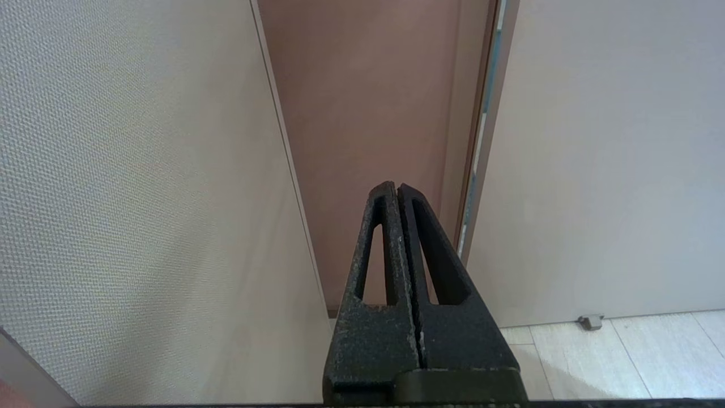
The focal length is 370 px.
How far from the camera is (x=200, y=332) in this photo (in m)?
0.250

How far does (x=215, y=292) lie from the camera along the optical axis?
274 millimetres

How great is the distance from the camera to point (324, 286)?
861mm

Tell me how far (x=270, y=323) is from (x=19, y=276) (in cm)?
29.0

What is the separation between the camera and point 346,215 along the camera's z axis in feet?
2.323

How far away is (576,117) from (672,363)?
2.132 feet

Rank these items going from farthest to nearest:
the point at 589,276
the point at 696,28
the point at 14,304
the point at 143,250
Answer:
the point at 589,276, the point at 696,28, the point at 143,250, the point at 14,304

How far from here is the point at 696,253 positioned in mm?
686

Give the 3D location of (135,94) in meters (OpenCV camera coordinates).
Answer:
(-0.119, -0.059, 0.190)

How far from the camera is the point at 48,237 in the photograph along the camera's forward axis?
139 millimetres

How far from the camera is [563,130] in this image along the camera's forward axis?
50.1cm

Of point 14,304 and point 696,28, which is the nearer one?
point 14,304

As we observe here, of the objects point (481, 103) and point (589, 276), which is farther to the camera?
point (589, 276)

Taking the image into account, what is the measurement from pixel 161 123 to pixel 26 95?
0.081 meters

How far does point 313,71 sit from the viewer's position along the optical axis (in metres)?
0.521

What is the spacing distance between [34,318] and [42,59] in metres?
0.097

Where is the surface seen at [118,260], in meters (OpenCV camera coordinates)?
(-0.117, 0.025, 0.174)

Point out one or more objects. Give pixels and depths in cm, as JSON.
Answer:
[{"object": "small door stop", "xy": [591, 322], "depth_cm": 82.1}, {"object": "tiled floor", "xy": [622, 362], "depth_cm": 78.2}]
